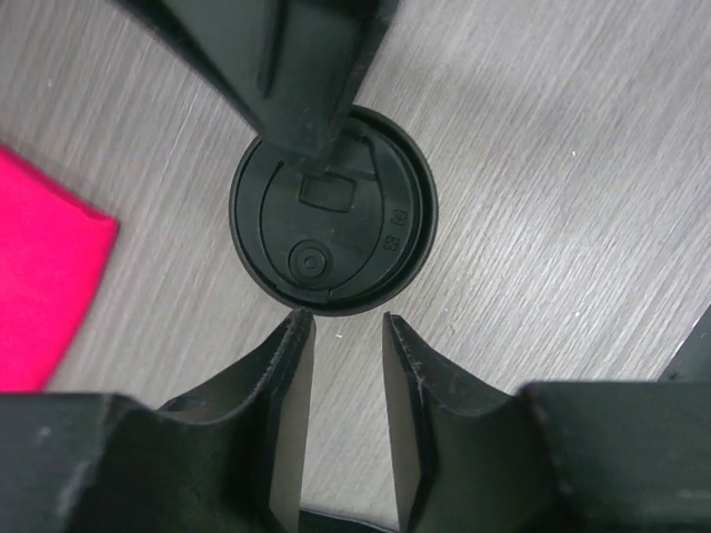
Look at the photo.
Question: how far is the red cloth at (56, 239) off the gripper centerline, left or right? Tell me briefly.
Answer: 19.1 cm to the left, more or less.

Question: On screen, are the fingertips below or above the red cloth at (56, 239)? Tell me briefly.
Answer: The fingertips appear below the red cloth at (56, 239) in the shot.

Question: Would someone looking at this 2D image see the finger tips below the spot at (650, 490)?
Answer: No.

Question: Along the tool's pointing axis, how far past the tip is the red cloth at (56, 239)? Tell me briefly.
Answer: Roughly 11.5 cm.

